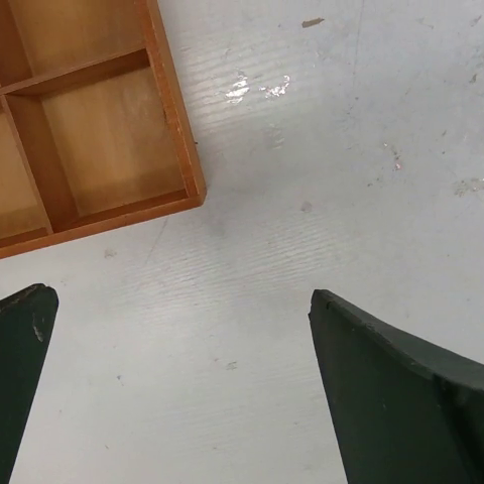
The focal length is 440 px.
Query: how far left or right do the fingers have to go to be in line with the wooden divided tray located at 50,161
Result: left 8.6 centimeters
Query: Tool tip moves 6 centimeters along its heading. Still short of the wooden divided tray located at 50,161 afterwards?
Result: yes
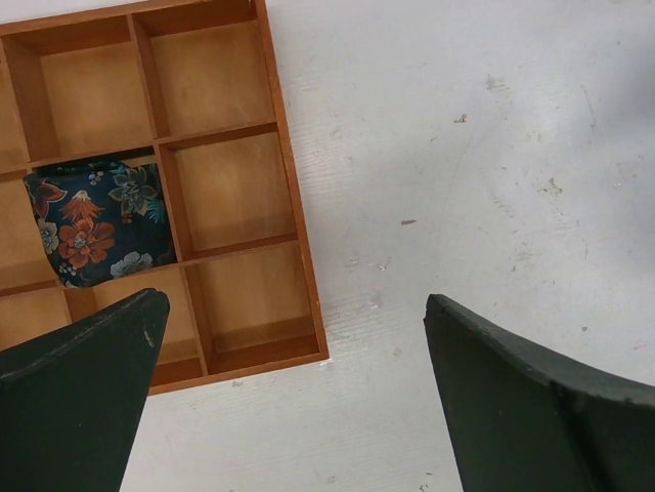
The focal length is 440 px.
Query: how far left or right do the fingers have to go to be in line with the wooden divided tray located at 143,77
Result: left 10.6 centimeters
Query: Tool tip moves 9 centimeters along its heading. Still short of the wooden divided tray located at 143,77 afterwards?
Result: yes
